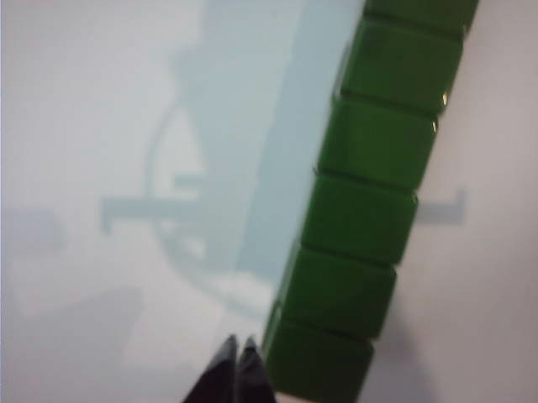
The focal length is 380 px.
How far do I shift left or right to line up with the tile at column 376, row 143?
4.9 cm to the right.
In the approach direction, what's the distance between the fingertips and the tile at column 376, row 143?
About 8.4 cm.
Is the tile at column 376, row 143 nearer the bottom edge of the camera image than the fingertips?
No.
